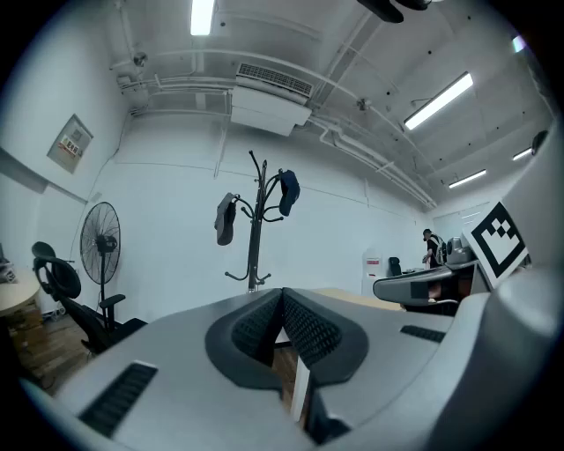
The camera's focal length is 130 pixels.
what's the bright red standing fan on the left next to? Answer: the standing fan is actually black, and it's next to a black office chair.
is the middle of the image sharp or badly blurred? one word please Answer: sharp
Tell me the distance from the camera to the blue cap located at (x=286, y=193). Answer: 0.75 metres.
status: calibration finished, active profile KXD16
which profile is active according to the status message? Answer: profile KXD16
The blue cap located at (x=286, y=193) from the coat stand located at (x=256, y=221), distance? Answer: 0.24 metres.
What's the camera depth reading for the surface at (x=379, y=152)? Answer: 2.01 metres.
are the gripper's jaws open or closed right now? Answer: the gripper looks closed, with its fingers meeting at the tips.
